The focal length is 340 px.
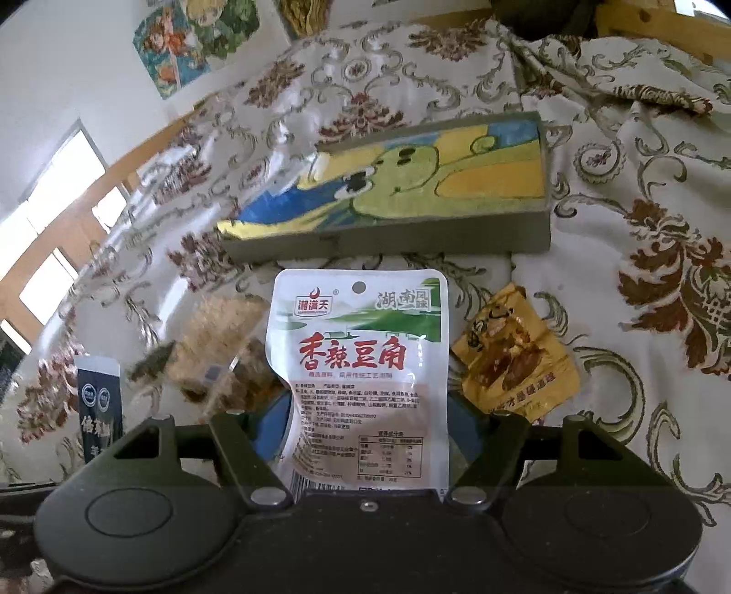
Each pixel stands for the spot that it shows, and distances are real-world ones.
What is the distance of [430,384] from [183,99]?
140.5 centimetres

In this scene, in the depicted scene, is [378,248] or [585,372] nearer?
[585,372]

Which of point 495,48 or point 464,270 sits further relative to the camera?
point 495,48

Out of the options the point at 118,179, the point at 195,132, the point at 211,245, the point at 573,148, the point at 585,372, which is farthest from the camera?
the point at 195,132

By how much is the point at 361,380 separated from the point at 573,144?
34.9cm

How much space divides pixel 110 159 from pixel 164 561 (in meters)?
1.77

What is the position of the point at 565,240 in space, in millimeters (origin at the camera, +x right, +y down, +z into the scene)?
(153, -58, 231)

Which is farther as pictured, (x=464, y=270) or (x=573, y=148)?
(x=573, y=148)

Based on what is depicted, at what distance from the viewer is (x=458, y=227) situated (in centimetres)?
24.5

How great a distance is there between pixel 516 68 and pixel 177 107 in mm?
1209

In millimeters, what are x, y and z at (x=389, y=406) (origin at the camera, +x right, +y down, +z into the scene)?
(8, 39, 141)

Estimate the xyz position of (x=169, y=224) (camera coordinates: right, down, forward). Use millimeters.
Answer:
(-318, -145, 462)

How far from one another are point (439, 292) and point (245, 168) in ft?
1.76

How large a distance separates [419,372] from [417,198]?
0.25 m

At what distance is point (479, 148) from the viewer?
14.67 inches

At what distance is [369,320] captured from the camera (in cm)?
16.2

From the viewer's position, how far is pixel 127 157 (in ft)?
2.06

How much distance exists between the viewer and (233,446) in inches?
2.83

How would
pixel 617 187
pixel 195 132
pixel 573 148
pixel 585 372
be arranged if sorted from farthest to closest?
pixel 195 132, pixel 573 148, pixel 617 187, pixel 585 372

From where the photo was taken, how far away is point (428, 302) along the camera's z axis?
0.538 feet

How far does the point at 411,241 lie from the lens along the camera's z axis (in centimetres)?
27.3

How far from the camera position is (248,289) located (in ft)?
1.11

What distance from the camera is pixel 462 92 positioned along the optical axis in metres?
0.49
